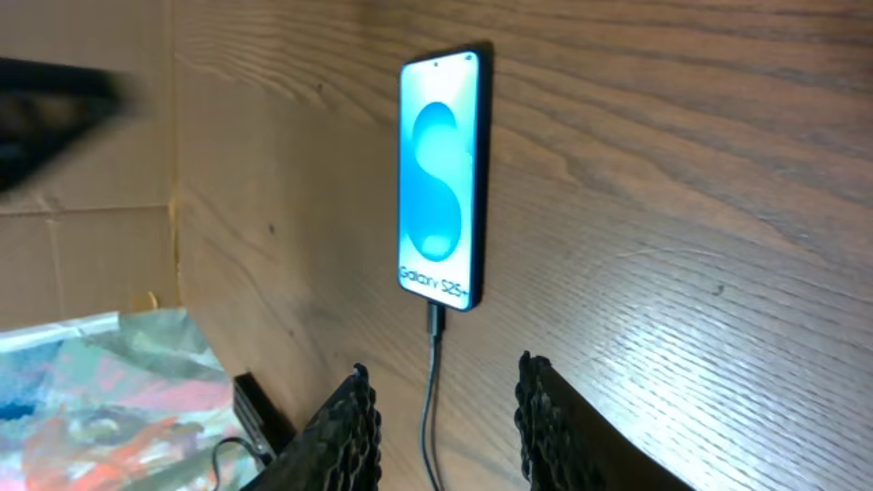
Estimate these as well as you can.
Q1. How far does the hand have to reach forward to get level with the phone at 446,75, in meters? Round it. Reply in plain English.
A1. Depth-wise, along the approach, the phone at 446,75 lies in front of the fingers by 0.21 m.

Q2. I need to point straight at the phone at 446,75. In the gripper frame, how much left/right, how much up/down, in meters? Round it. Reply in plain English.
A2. To center the phone at 446,75 on the tool axis, the gripper moves 0.01 m right and 0.05 m up.

